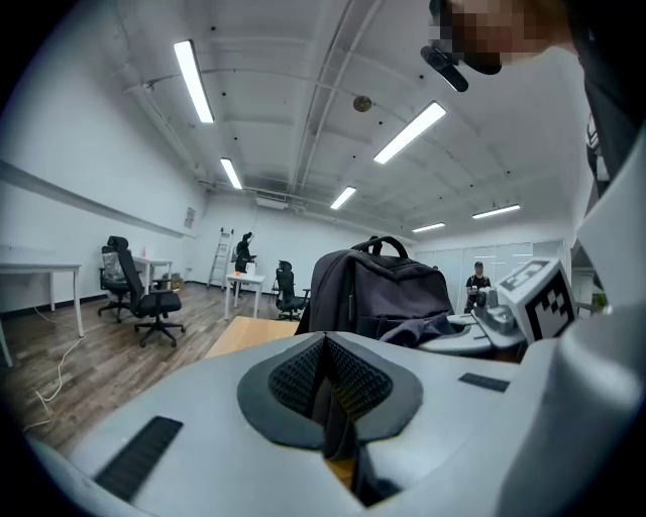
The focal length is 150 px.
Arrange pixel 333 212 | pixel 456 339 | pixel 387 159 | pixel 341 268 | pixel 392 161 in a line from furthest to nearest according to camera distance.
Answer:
pixel 333 212 > pixel 392 161 > pixel 387 159 > pixel 341 268 > pixel 456 339

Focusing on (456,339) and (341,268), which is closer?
(456,339)

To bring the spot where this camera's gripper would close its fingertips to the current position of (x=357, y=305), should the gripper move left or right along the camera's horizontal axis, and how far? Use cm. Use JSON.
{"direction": "right", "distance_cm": 3.8}

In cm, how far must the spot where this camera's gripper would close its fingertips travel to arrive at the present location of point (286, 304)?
245.7

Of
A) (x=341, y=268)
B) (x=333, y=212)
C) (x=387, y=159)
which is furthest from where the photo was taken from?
(x=333, y=212)

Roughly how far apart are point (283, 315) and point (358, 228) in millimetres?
3960

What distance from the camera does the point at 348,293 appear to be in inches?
8.19

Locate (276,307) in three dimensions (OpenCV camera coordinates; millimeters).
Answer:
(-1098, 1146, 3363)

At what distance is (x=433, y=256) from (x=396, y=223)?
6.263 feet

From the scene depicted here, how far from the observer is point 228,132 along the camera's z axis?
2173 mm

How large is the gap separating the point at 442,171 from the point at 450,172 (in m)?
0.21

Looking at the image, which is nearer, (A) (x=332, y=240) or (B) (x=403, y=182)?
(B) (x=403, y=182)

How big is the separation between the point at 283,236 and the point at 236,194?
210.3 cm

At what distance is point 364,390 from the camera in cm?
7.0

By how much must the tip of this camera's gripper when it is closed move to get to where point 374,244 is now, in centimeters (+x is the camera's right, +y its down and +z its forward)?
(12.2, -8.7, 26.4)

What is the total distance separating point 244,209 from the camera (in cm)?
439.7

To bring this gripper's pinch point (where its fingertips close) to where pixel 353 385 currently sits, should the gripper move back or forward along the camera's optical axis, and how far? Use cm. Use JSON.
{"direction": "back", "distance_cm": 3.4}

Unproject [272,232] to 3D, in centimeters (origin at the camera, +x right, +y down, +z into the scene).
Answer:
(-159.2, -78.6, 456.0)

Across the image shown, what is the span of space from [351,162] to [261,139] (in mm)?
2005

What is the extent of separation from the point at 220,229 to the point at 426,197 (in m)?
6.34

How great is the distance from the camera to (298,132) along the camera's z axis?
87.80 inches

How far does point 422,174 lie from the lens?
303.2 centimetres

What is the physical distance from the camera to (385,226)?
5342mm

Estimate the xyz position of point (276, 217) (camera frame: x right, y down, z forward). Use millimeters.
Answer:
(-1501, -1285, 4636)

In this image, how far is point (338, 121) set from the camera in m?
2.10

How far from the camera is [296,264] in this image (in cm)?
466.1

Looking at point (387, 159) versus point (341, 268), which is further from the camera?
point (387, 159)
